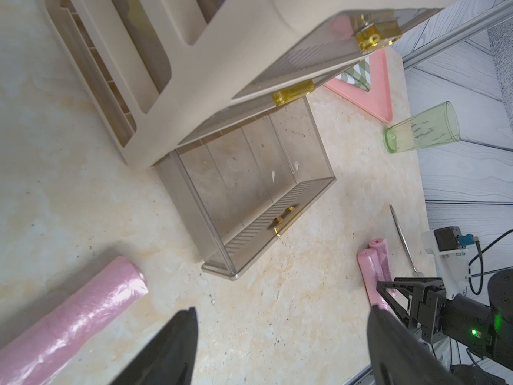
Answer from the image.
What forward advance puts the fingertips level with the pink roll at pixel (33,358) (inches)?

1.2 in

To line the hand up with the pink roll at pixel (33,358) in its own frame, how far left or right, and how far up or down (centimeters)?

15.4 cm left, 7.9 cm down

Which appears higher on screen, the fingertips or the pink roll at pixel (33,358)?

the fingertips

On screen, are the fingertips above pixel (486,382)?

yes

